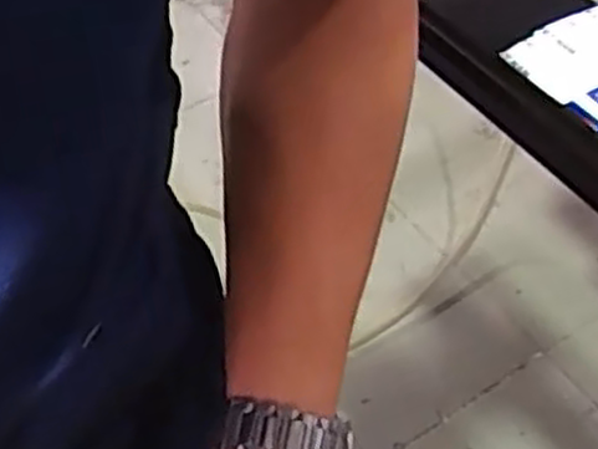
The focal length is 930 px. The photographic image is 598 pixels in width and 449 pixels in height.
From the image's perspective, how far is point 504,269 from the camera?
5.257ft

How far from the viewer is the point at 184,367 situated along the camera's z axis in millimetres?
412

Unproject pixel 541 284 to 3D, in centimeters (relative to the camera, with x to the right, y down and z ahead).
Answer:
(41.0, 10.0, 158.5)

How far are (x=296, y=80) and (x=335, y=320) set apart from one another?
9.9 cm

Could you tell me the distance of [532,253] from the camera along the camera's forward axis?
1.604 m

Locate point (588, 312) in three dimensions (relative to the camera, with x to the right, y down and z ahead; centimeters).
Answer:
(47.1, 14.2, 152.6)

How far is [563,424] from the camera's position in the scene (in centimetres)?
134.3

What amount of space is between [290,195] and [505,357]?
1.150 metres

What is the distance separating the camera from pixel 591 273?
1.534 m

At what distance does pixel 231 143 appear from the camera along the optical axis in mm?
399

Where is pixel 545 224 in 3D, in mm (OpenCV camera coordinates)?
(424, -1, 1609)

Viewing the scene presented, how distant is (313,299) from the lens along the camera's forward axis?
0.370m

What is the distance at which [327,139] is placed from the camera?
0.374 m

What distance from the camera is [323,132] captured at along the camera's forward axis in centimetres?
37.4
